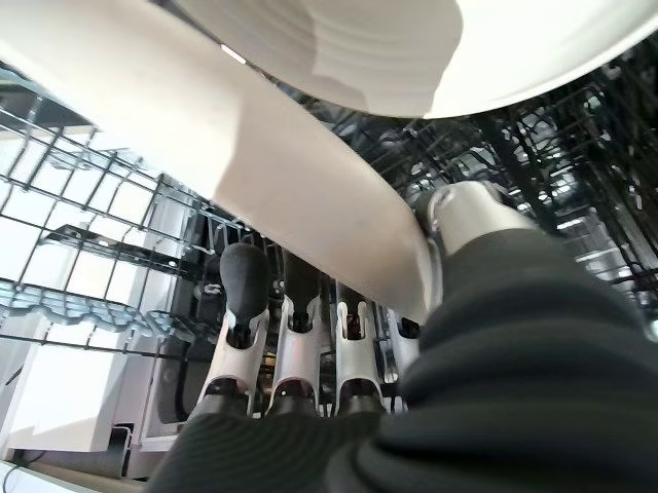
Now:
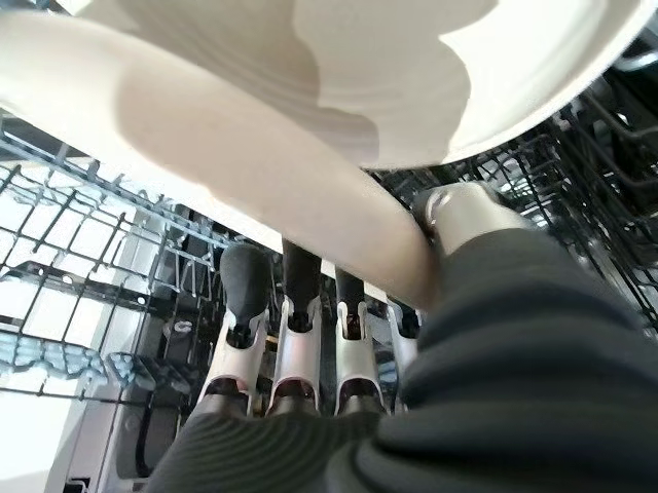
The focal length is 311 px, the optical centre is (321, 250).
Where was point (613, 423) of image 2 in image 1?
on the gripper
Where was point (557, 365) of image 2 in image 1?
on the gripper
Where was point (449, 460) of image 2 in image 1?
on the gripper
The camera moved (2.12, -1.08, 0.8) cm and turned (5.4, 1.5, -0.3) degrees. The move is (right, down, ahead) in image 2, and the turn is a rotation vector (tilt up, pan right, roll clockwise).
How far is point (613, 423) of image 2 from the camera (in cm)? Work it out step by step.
Match in image 1: it moves with the camera, so can't triangulate
Depth ≈ 3.8 cm
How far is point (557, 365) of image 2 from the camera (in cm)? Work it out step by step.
Match in image 1: it moves with the camera, so can't triangulate
Depth ≈ 4.3 cm
